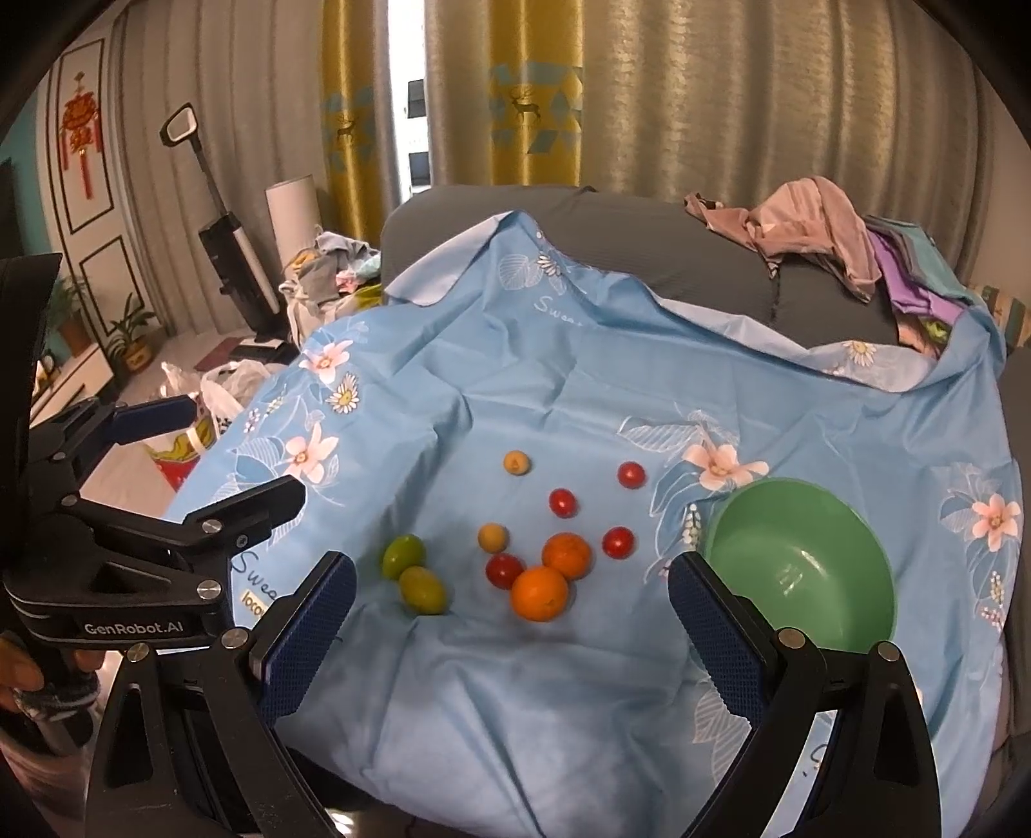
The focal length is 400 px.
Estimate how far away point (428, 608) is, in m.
0.29
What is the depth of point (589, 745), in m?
0.22
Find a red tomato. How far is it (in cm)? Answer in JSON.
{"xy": [502, 568], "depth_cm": 31.9}
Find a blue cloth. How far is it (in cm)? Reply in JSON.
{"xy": [488, 722], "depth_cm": 23.4}
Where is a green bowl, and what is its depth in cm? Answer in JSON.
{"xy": [785, 545], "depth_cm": 31.9}
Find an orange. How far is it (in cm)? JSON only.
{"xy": [539, 595], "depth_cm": 28.6}
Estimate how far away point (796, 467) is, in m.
0.41
